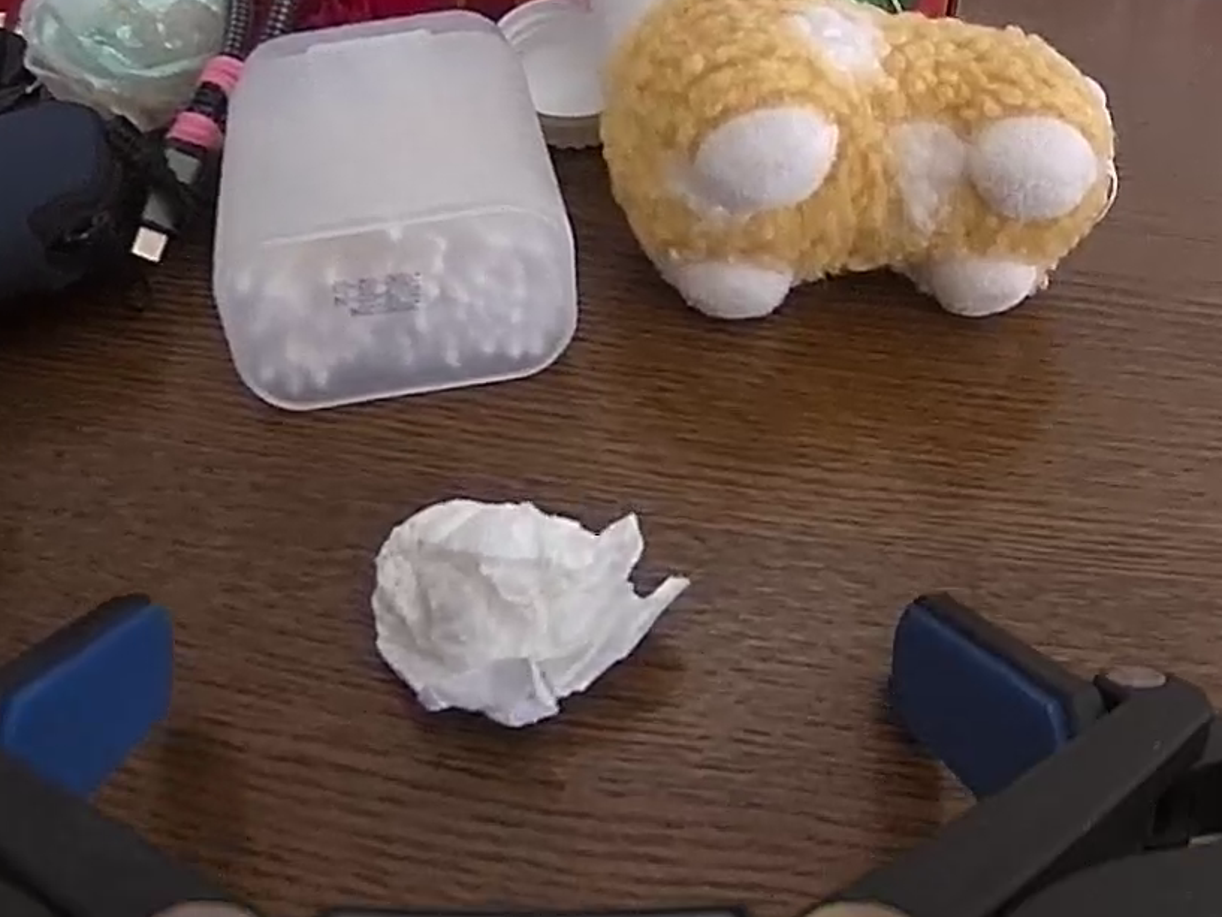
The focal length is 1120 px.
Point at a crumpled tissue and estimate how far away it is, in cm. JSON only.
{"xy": [506, 603], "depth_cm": 14.8}
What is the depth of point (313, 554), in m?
0.181
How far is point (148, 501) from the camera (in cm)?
19.2
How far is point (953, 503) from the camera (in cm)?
18.1
